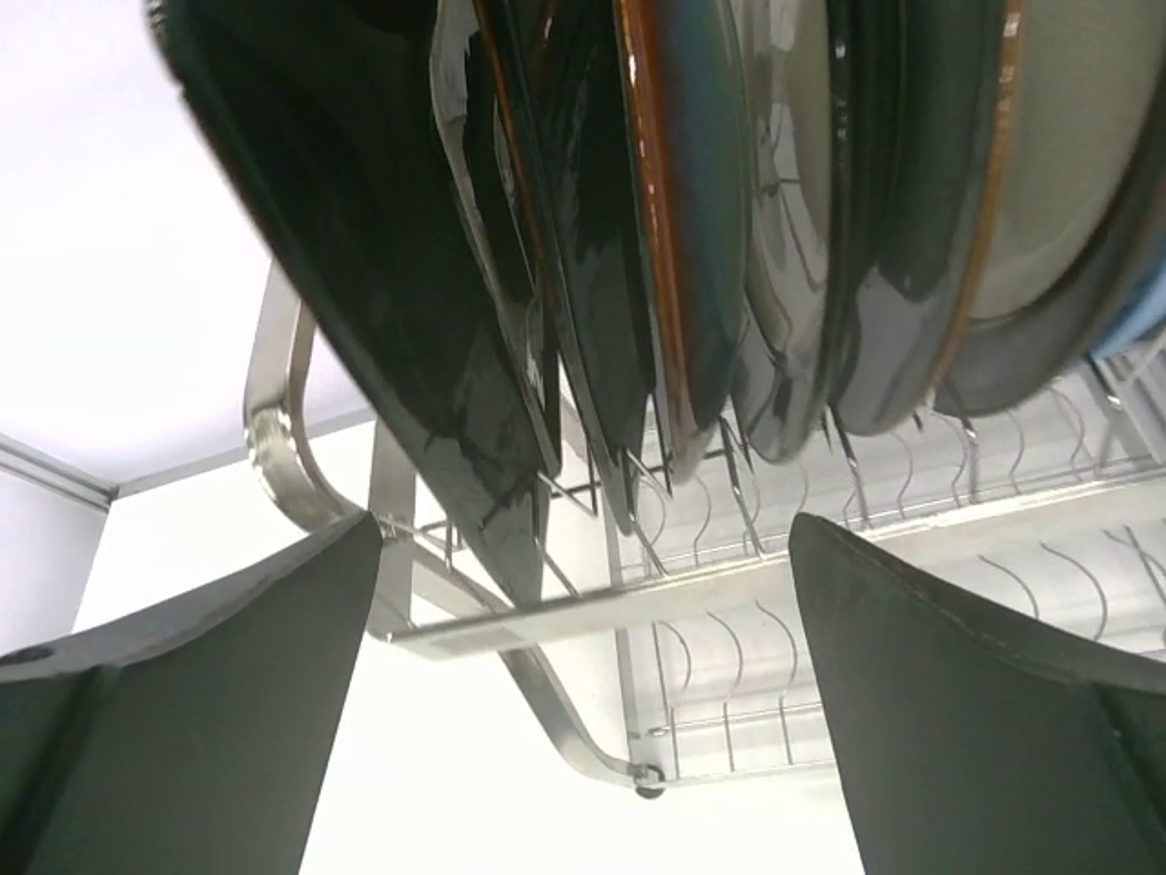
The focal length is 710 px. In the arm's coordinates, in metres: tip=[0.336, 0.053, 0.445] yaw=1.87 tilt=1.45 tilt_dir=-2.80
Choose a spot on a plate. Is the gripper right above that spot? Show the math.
Plate: pixel (682, 77)
Going straight down, the gripper lands at: (814, 780)
Gap right in the image ≈ 0.041 m (measured parallel to the ground, though from here the point appears left of the landing spot)
Gap up in the image ≈ 0.054 m
Image right, in the arm's axes = (cos(yaw), sin(yaw)) = (cos(1.87), sin(1.87)) = (-0.295, 0.956)
Image up, in the arm's axes = (-sin(yaw), cos(yaw)) = (-0.956, -0.295)
Move = gap right × image right + gap up × image up = 0.041 × (-0.295, 0.956) + 0.054 × (-0.956, -0.295) = (-0.064, 0.023) m
New position = tip + move = (0.336, 0.053) + (-0.064, 0.023) = (0.272, 0.076) m
Distance to move = √((-0.064)² + 0.023²) = 0.068 m
Lined up (within 0.02 m)? 0.068 ≥ 0.02, so no
